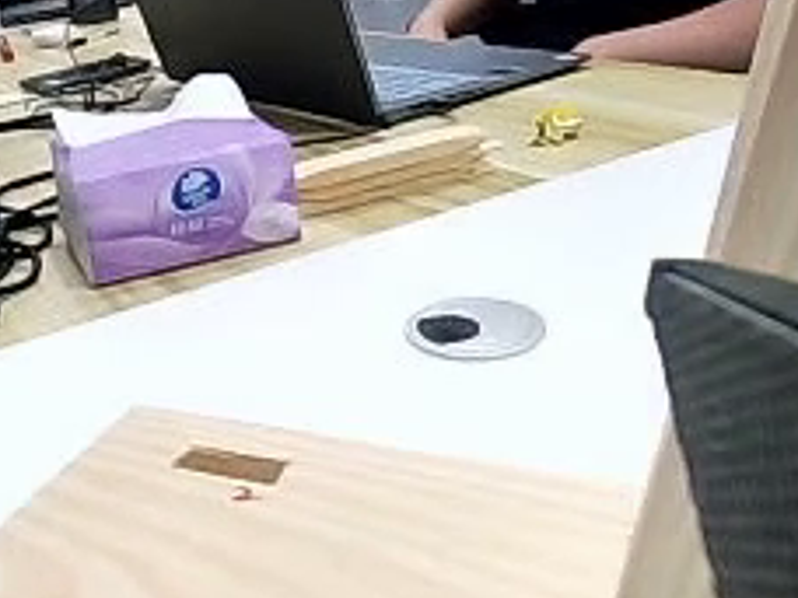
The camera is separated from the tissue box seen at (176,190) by 566 mm.
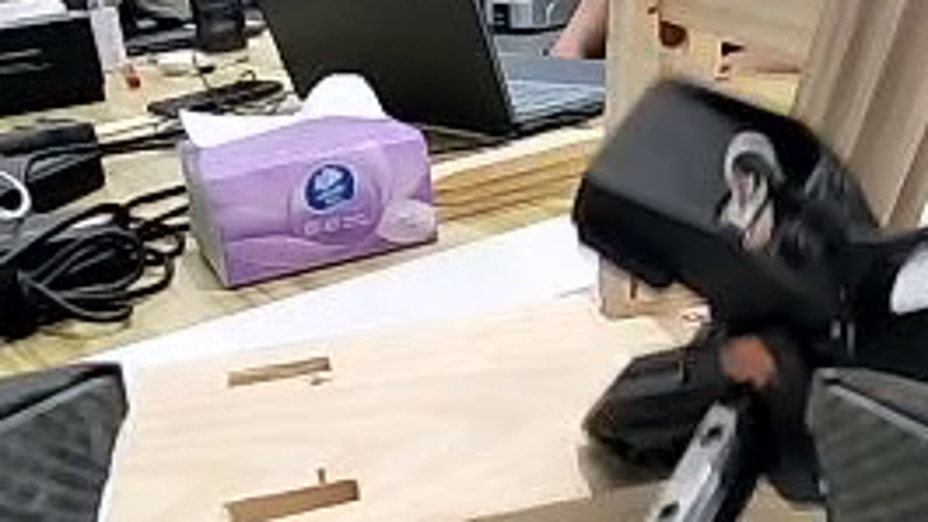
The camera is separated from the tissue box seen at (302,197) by 556 mm.
